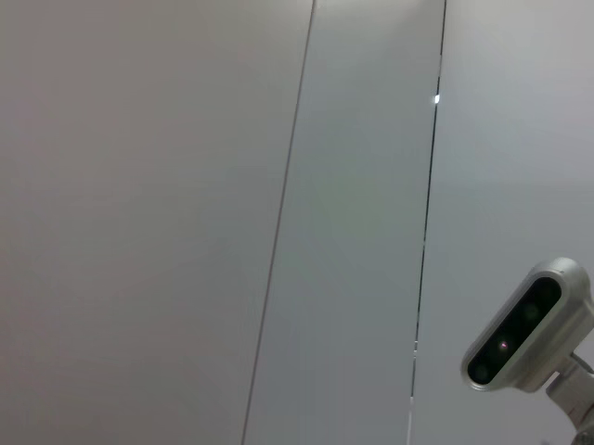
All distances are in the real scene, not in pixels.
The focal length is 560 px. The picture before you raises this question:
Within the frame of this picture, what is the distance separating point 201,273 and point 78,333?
123 mm

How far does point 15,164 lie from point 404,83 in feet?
1.97

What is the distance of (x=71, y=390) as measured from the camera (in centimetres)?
39.8

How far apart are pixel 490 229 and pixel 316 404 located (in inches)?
14.62

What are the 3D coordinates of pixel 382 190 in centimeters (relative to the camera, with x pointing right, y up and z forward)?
(12.5, 4.7, 76.5)

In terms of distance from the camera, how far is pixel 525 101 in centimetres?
82.7

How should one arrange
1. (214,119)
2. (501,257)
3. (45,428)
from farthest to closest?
(501,257)
(214,119)
(45,428)

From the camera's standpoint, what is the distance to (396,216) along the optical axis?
79.0 cm

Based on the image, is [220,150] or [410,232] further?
[410,232]

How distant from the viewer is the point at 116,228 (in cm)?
43.4

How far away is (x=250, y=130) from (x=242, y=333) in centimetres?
20.0

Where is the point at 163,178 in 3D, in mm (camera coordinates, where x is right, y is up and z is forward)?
(-106, 39, 473)

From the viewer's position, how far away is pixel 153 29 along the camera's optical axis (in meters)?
0.48

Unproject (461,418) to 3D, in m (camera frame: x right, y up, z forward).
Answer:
(0.230, -0.261, 0.768)

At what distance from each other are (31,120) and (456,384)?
2.070 feet

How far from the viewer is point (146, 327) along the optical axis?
449 mm

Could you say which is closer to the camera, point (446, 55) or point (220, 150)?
point (220, 150)

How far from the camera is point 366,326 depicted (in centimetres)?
70.6

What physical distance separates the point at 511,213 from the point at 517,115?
0.15m

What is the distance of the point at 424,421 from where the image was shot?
779 millimetres

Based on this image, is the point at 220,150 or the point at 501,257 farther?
the point at 501,257

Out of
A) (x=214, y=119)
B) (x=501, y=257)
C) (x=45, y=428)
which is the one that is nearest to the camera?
(x=45, y=428)

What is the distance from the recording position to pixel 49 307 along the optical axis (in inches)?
15.34
